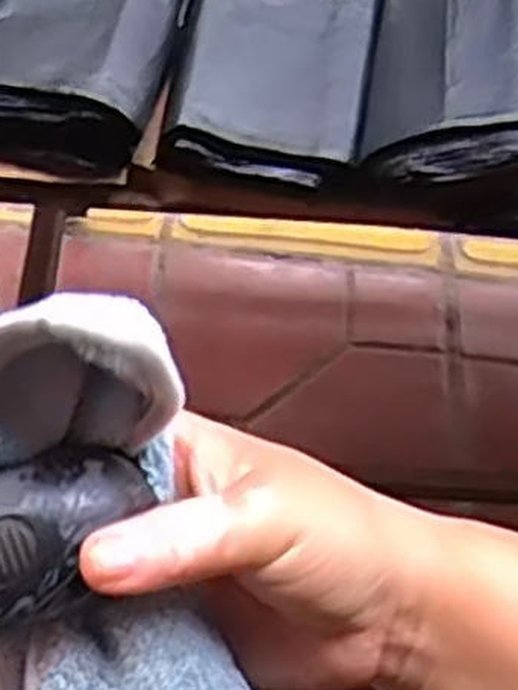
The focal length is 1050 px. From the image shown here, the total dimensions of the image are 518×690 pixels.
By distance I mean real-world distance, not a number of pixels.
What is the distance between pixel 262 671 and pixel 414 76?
0.816 ft

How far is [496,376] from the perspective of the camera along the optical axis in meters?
1.102

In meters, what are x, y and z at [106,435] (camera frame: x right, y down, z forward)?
(-0.048, 0.028, 0.330)

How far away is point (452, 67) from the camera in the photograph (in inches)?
17.32

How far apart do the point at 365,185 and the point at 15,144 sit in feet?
0.508

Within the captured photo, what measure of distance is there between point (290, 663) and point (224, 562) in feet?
0.195

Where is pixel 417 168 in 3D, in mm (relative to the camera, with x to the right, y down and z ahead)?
(64, -72, 430)

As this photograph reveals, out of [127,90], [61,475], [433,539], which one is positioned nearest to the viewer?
[61,475]

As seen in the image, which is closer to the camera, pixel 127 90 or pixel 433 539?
pixel 433 539

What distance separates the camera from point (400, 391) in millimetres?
1097

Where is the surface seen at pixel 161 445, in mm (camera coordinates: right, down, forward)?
(-31, 32, 341)

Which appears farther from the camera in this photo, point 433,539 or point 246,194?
point 246,194

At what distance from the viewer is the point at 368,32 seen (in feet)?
1.605

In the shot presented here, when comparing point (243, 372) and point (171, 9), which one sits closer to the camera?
point (171, 9)

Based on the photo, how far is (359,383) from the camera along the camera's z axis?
1095mm

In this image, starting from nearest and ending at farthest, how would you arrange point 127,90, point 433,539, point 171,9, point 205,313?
1. point 433,539
2. point 127,90
3. point 171,9
4. point 205,313

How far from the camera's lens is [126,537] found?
305 mm

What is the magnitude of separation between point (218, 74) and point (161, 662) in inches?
9.90

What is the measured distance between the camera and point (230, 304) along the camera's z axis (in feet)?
3.577

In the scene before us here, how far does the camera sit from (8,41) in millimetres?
457

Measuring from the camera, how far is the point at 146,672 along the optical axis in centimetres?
32.9

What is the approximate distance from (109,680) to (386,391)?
78.9cm

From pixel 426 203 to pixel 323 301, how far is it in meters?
0.650
